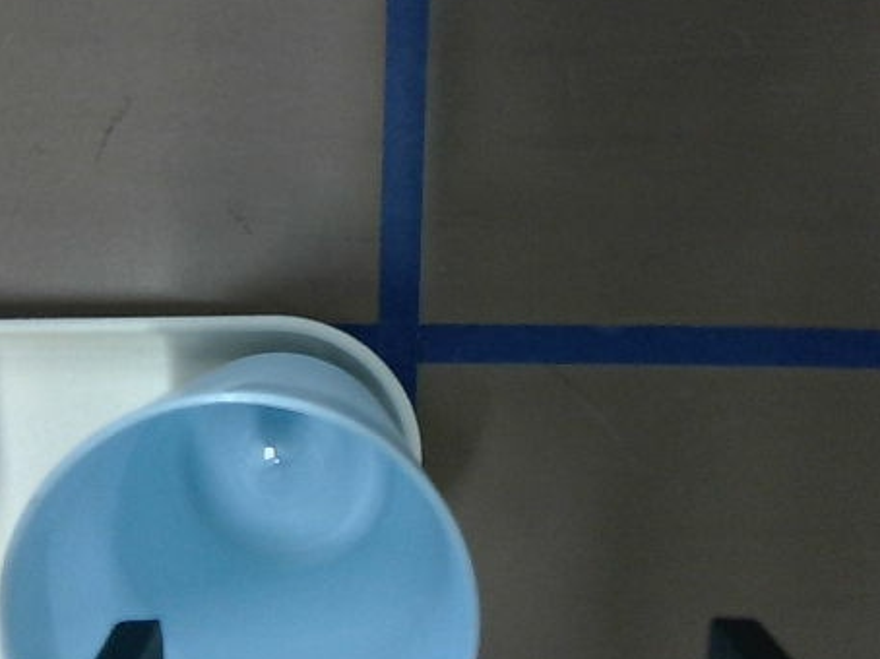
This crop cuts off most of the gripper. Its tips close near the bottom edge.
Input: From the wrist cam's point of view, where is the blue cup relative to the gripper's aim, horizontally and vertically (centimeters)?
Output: Left 4.1 centimeters / up 0.2 centimeters
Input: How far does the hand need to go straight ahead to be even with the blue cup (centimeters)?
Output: About 6.2 centimeters
